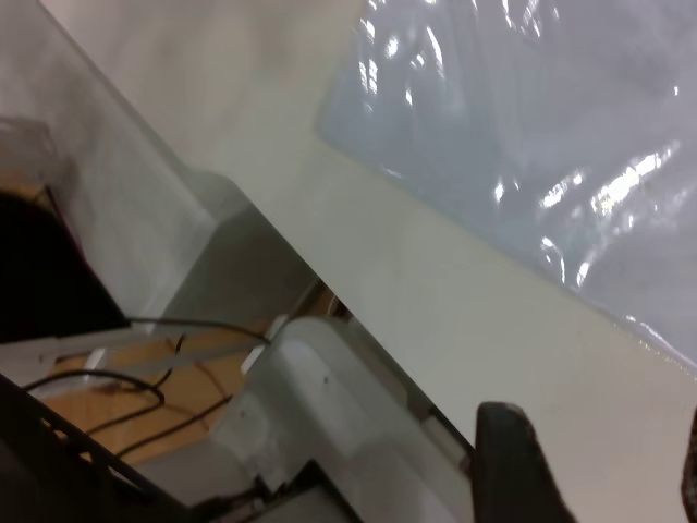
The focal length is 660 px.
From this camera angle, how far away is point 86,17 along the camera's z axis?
63.6 centimetres

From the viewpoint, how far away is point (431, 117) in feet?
1.440

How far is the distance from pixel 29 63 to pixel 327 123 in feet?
3.154

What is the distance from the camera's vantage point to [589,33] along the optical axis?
1.240ft

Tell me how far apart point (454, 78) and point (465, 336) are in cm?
16.8

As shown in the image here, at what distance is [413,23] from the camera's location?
441 mm

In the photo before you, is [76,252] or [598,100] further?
[76,252]

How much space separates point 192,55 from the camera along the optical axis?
0.561 meters

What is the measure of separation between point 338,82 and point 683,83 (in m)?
0.226

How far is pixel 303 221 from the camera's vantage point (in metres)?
0.508

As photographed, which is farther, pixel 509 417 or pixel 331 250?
pixel 331 250

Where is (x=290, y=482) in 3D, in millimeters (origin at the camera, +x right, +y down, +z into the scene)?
(-67, 276, 854)

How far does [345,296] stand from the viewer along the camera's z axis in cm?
49.1

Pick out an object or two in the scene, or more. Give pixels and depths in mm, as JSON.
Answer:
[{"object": "bag", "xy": [523, 120], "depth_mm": 405}]

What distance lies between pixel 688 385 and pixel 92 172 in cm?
101.9

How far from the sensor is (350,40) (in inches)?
18.56

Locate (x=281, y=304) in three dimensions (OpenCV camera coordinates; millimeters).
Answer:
(-122, 75, 1319)

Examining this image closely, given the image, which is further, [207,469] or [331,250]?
[207,469]
